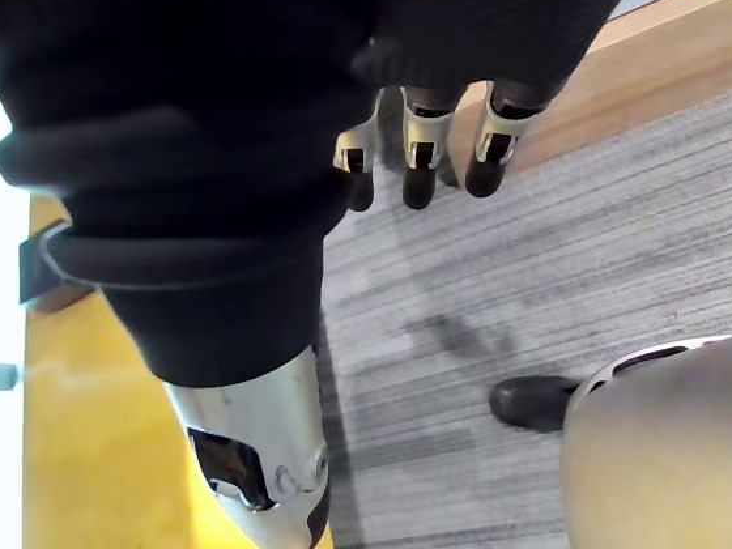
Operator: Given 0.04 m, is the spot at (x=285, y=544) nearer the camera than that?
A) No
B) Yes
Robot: A
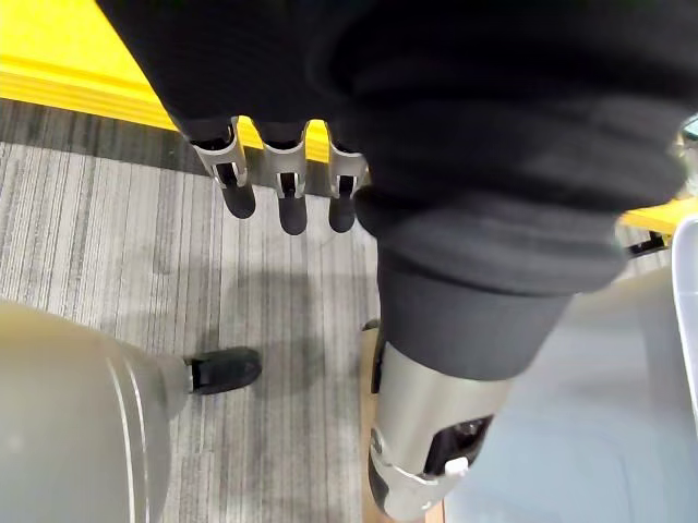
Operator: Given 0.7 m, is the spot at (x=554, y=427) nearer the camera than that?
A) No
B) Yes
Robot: B
